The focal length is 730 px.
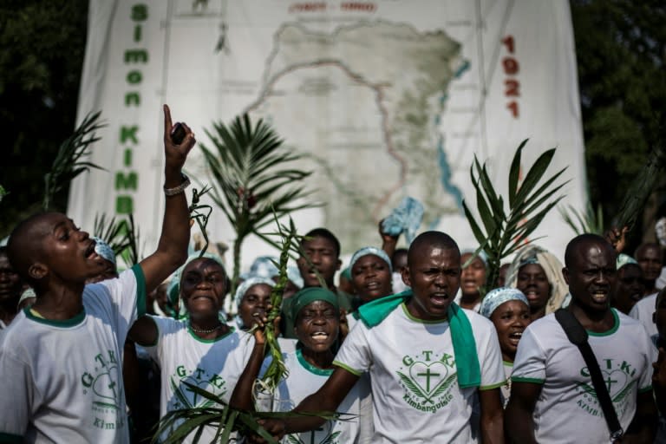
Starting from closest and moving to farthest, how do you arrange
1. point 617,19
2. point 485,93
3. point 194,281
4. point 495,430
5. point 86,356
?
1. point 86,356
2. point 495,430
3. point 194,281
4. point 485,93
5. point 617,19

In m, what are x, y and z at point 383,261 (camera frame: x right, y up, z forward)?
(0.36, -0.28, 5.22)

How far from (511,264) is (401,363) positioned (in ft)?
9.53

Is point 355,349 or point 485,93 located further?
point 485,93

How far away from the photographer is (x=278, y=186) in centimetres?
645

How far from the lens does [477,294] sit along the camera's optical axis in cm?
597

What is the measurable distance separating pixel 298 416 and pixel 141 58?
30.4 feet

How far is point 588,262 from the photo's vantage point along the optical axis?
3.38 meters

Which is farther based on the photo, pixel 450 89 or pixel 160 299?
pixel 450 89

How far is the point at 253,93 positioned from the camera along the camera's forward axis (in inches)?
437

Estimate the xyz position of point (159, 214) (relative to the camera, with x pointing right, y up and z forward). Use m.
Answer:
(-2.58, 0.11, 10.86)

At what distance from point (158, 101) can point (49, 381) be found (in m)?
9.10

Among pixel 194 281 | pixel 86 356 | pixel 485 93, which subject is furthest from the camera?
pixel 485 93

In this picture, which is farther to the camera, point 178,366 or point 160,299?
point 160,299

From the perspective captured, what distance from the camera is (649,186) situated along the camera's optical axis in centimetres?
475

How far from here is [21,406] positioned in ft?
7.88

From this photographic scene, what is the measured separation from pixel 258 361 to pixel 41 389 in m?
0.90

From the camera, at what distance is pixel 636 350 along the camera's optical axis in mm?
3285

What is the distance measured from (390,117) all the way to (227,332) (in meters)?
7.75

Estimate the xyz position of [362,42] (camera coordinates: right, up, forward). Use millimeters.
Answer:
(448, 2763, 11250)

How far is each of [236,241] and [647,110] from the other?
849 cm

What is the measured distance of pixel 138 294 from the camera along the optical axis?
2.97 metres

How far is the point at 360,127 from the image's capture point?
36.4 feet
